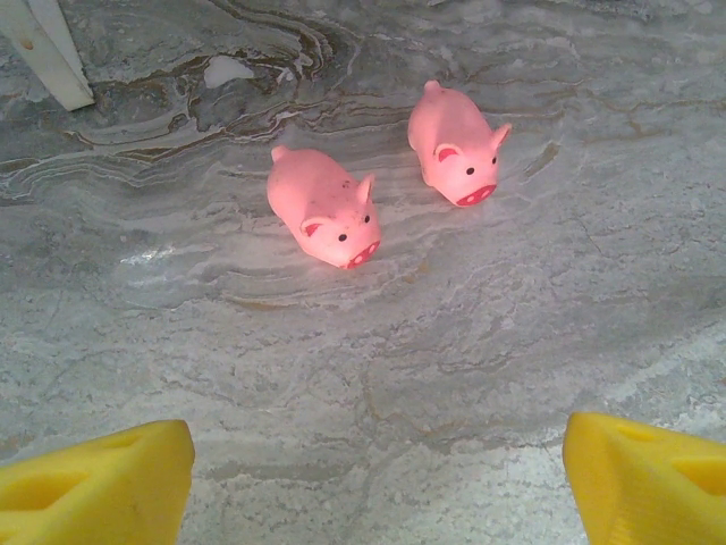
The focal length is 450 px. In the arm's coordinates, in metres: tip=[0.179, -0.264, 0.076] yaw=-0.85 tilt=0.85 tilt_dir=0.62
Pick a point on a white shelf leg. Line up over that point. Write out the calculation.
White shelf leg: at (45, 51)
Spot straight below the gripper: (354, 448)
Error right in the image ≈ -0.117 m
Error up in the image ≈ 0.132 m
Image right, in the arm's axes = (cos(yaw), sin(yaw)) = (cos(-0.85), sin(-0.85)) = (0.660, -0.751)
Image up, in the arm's axes = (-sin(yaw), cos(yaw)) = (0.751, 0.660)
Move = error right * image right + error up * image up = -0.117 * (0.660, -0.751) + 0.132 * (0.751, 0.660) = (0.022, 0.175) m
Target = tip + move = (0.179, -0.264) + (0.022, 0.175) = (0.201, -0.089) m
Distance to move = sqrt(0.022^2 + 0.175^2) = 0.176 m
Lined up to begin with (within 0.02 m)? 0.176 >= 0.02, so no
